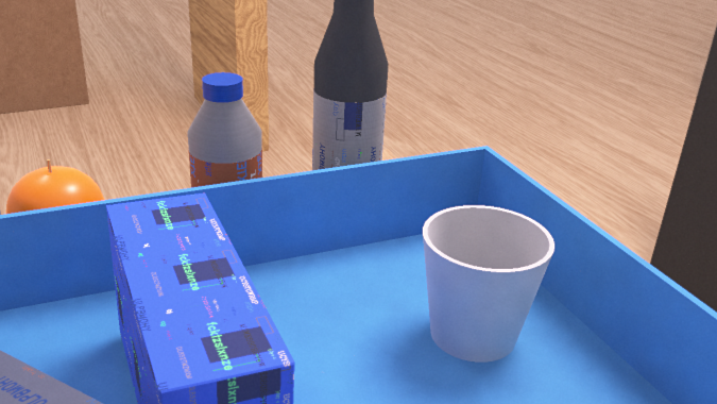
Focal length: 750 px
The distance between the lens and the bottle at (350,73) is 58.5 centimeters.
The box at (202,344) appears at a camera distance of 34.4 centimeters.
In this image, the depth of the cup at (477,296) is roughly 46.2 centimeters.
Between the box at (202,344) and the cup at (477,296), the distance is 18.7 centimeters.
